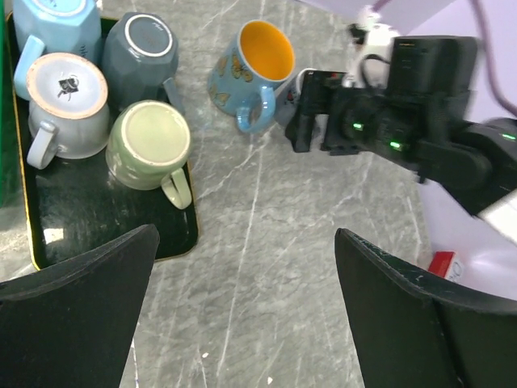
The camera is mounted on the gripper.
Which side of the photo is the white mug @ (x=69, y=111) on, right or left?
left

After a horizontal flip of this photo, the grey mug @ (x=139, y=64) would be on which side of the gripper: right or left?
right

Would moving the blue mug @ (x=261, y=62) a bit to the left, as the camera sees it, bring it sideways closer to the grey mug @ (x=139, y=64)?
yes

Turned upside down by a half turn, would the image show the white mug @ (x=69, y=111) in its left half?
no

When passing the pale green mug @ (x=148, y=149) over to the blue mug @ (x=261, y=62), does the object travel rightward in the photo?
yes

